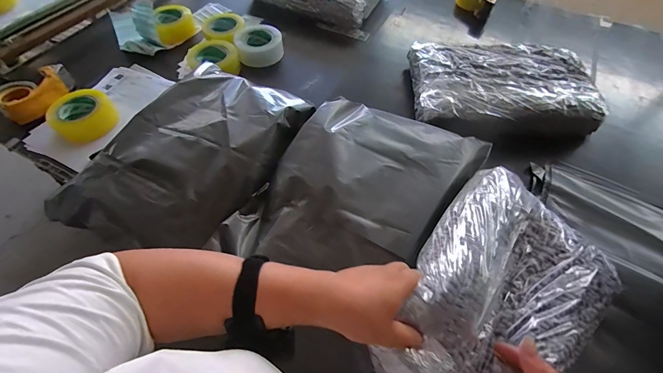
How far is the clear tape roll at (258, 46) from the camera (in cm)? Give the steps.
Edge pixels: (234, 44), (283, 44)
True size ≈ 13.1 cm
Apparent size = 283 − 234 = 49 px
Focal length ≈ 320 px
Depth = focal length × true size / apparent size = 320 × 13.1 / 49 = 85.6 cm
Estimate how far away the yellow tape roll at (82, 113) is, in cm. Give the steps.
Edge pixels: (45, 117), (119, 117)
True size ≈ 16.9 cm
Apparent size = 119 − 45 = 74 px
Depth = focal length × true size / apparent size = 320 × 16.9 / 74 = 73.1 cm
